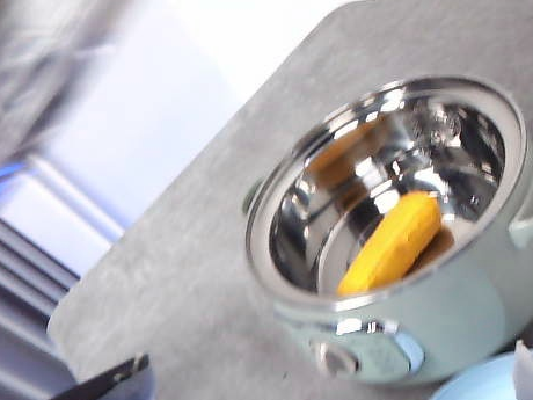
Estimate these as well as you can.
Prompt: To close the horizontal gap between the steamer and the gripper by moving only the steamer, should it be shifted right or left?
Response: left

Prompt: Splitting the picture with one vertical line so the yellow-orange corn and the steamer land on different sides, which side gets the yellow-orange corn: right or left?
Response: left

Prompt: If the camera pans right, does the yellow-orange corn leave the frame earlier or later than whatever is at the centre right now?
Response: later

